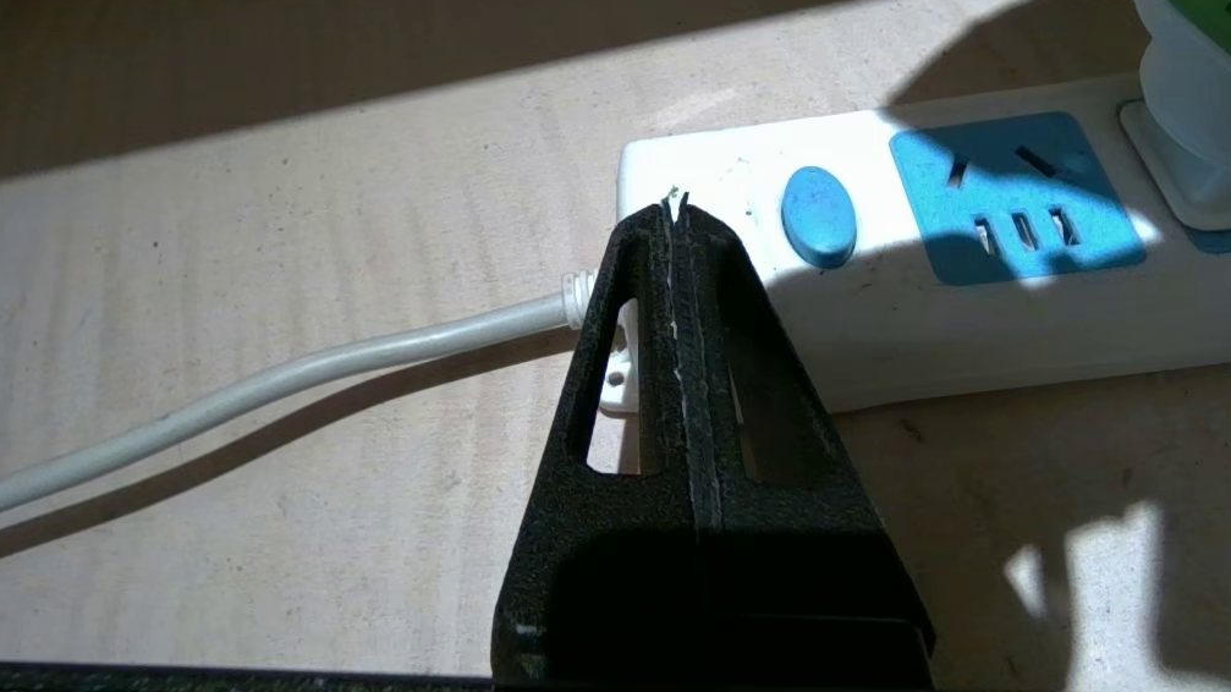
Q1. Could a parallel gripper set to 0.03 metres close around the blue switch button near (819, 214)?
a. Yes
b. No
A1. a.

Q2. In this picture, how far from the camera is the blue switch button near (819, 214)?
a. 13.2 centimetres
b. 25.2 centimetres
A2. a.

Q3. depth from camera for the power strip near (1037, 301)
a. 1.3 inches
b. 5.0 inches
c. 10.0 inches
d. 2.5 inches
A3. b.

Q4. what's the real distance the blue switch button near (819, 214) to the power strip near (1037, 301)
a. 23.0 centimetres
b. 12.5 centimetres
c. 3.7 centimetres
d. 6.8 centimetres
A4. c.

